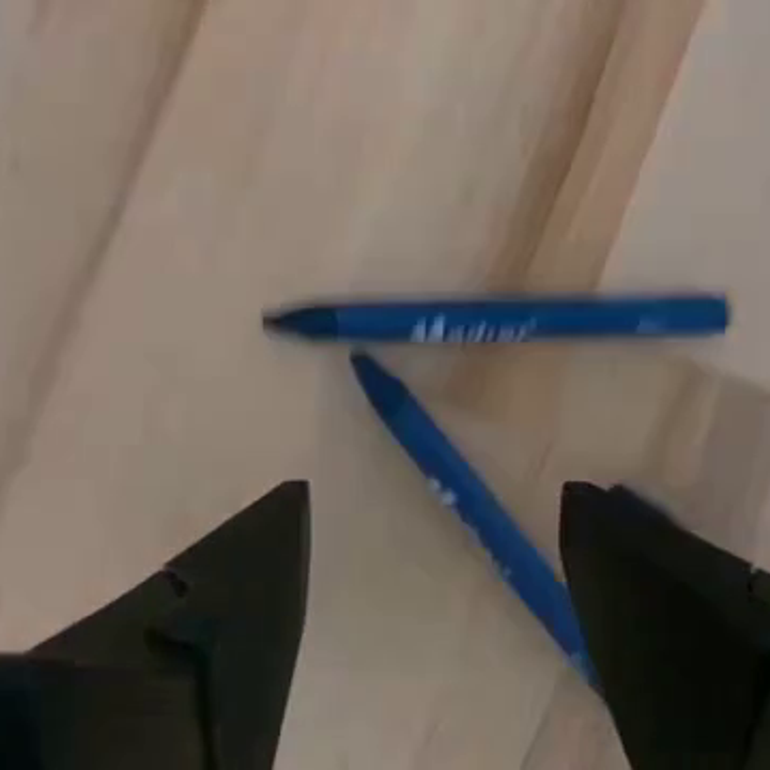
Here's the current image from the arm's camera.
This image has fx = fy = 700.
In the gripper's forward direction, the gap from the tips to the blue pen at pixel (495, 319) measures 3 centimeters.
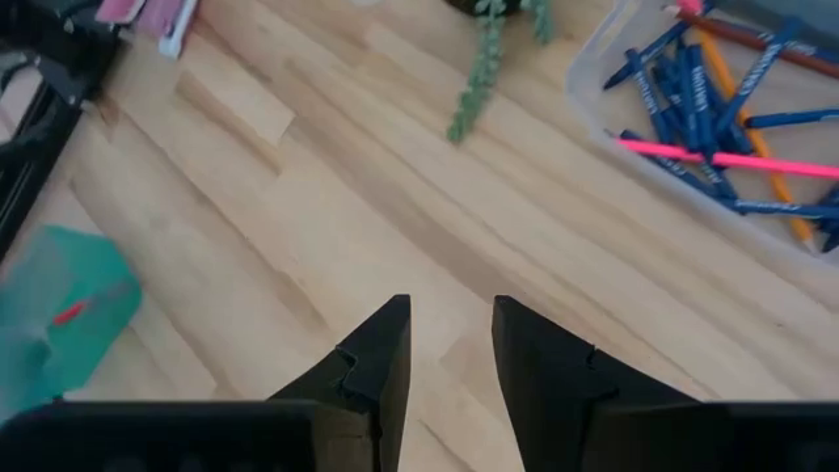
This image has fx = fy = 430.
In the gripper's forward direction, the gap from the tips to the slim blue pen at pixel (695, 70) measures 21 centimeters.
